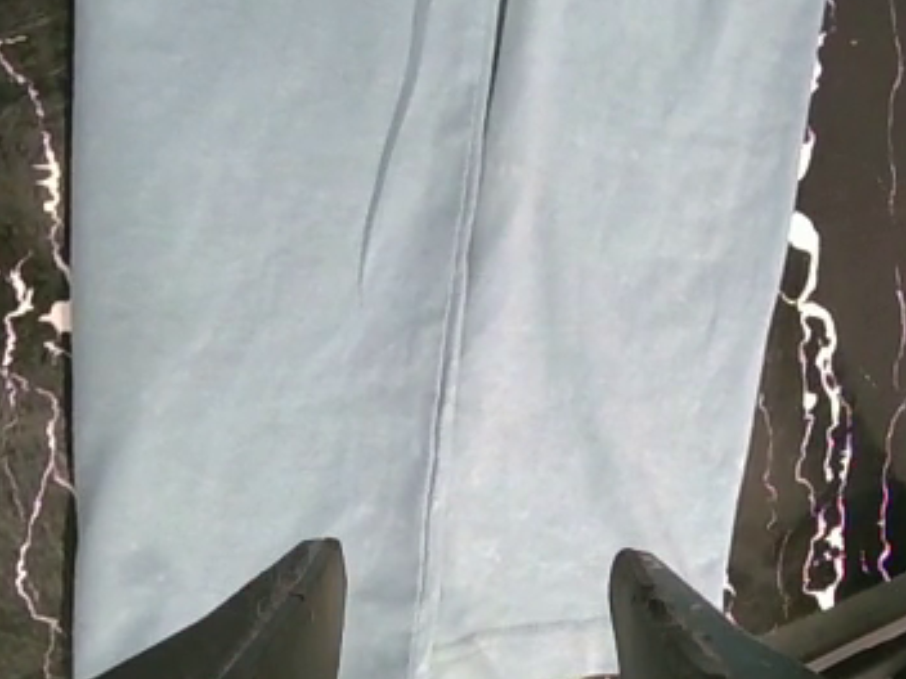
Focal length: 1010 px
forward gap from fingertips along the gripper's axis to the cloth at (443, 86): 0.19 meters
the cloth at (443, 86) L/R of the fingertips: left
